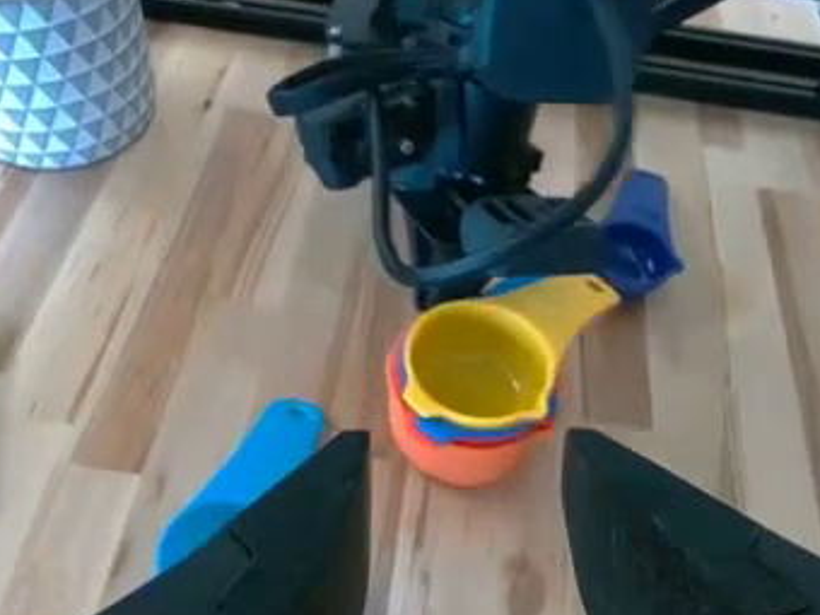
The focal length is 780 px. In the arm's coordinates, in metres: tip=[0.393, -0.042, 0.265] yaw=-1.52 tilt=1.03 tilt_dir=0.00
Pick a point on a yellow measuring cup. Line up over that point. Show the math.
Yellow measuring cup: at (488, 346)
Going straight down, the gripper lands: below the image
Gap right in the image ~ 0.045 m
Gap up in the image ~ 0.180 m
Image right, in the arm's axes = (cos(yaw), sin(yaw)) = (cos(-1.52), sin(-1.52)) = (0.051, -0.999)
Image up, in the arm's axes = (-sin(yaw), cos(yaw)) = (0.999, 0.051)
Move = gap right * image right + gap up * image up = 0.045 * (0.051, -0.999) + 0.180 * (0.999, 0.051) = (0.182, -0.036) m
New position = tip + move = (0.393, -0.042) + (0.182, -0.036) = (0.575, -0.078) m
Distance to move = sqrt(0.182**2 + (-0.036)**2) = 0.186 m
Lined up already (within 0.02 m)? 0.186 >= 0.02, so no
